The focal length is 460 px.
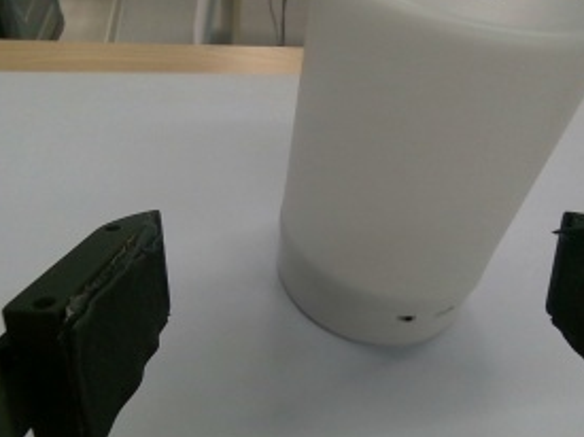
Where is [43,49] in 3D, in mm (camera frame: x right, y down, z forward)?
(-191, -130, 365)

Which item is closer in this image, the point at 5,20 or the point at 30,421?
the point at 30,421

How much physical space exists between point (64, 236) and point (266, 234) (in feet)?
0.289

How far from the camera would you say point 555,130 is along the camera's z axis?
0.125 m

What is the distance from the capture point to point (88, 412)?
0.070m

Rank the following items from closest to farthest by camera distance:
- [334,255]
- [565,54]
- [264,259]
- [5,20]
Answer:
[565,54]
[334,255]
[264,259]
[5,20]

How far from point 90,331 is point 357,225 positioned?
0.301 ft

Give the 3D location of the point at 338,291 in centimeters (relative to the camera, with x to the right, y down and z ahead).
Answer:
(1.7, 2.6, 16.5)

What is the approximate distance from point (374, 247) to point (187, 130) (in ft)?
0.540

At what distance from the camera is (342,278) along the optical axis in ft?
0.525

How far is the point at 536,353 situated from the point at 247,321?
11.8 centimetres

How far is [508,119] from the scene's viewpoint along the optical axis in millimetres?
114

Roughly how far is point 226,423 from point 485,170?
11.4 centimetres

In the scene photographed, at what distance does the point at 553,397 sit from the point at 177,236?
168mm

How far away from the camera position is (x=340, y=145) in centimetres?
13.3

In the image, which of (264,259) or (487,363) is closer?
(487,363)

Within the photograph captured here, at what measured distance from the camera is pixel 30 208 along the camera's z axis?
21.5 centimetres

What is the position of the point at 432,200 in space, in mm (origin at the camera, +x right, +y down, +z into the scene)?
(40, -5, 130)

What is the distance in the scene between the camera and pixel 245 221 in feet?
0.727

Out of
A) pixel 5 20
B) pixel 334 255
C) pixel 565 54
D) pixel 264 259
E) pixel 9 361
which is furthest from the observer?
pixel 5 20

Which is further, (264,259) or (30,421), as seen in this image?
(264,259)

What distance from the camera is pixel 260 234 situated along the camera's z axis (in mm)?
216

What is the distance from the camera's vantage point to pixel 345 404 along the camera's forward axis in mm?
160
